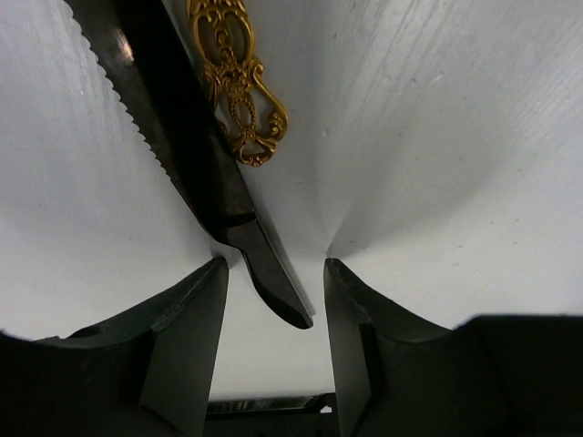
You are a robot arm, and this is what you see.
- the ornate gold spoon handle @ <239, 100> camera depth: 84 millimetres.
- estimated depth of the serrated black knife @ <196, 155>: 95 millimetres.
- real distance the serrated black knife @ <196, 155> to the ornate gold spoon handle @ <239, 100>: 20 millimetres.
